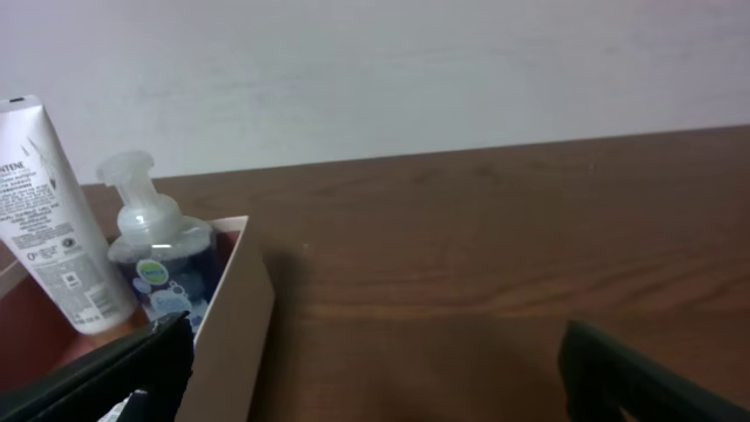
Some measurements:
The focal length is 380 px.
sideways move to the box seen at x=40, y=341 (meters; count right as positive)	-0.277
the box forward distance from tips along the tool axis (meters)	0.166
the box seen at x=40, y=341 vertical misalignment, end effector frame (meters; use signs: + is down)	0.159
